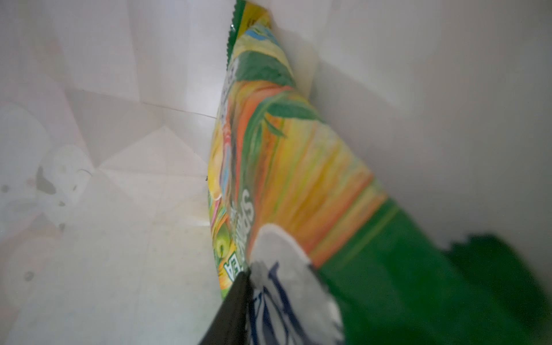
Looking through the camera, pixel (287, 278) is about 0.063m away.
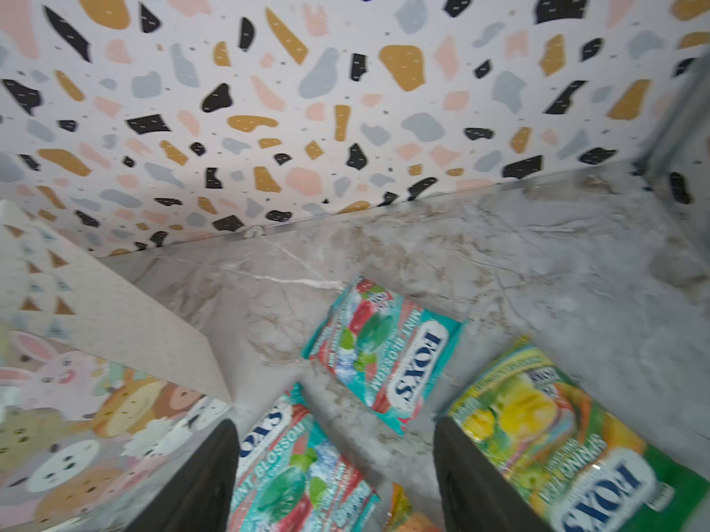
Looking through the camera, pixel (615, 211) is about 0.404m away.
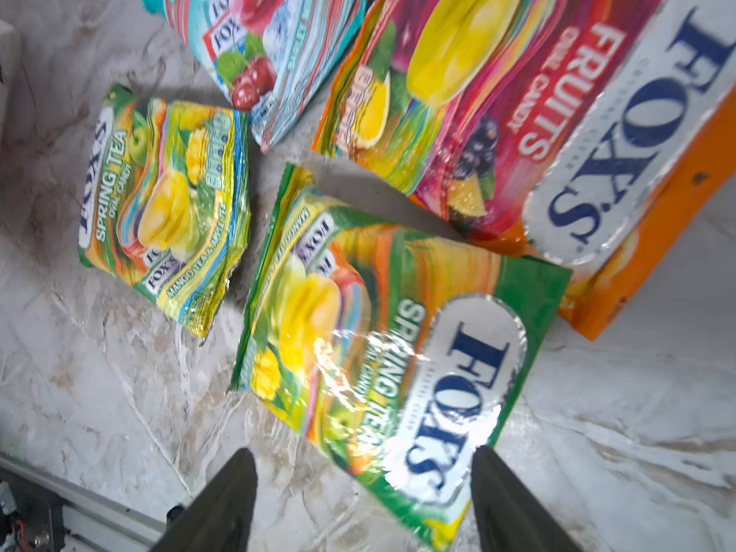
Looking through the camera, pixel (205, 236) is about 0.214m away.
